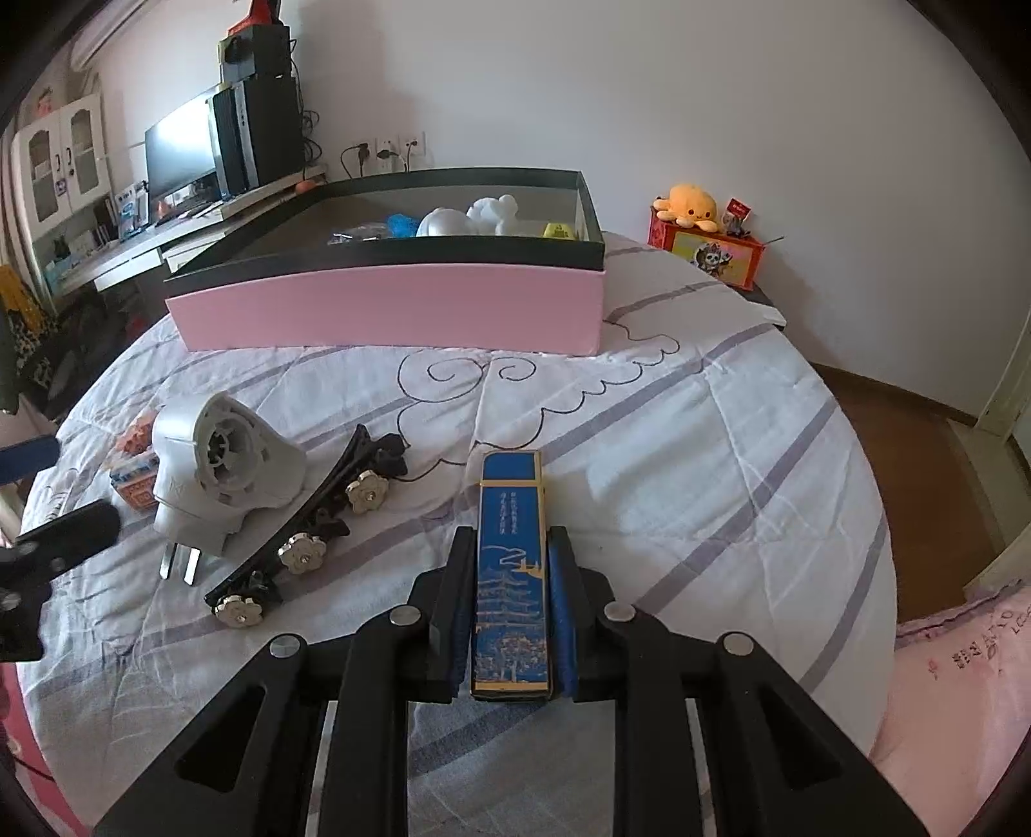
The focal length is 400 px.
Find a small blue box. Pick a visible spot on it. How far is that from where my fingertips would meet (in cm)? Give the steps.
Where the fingertips would meet: at (510, 549), depth ~ 12.9 cm
Small blue box: at (510, 640), depth ~ 8.0 cm
Forward = object depth - fingertip depth = 8.0 - 12.9 = -4.9 cm
Right of the fingertips ~ -0.1 cm
Down from the fingertips ~ 0.8 cm
Distance = sqrt(forward**2 + right**2 + down**2) = sqrt((-4.9)**2 + (-0.1)**2 + 0.8**2) = 5.0 cm
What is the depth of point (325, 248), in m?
0.161
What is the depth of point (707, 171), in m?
0.902
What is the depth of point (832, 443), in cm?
14.3
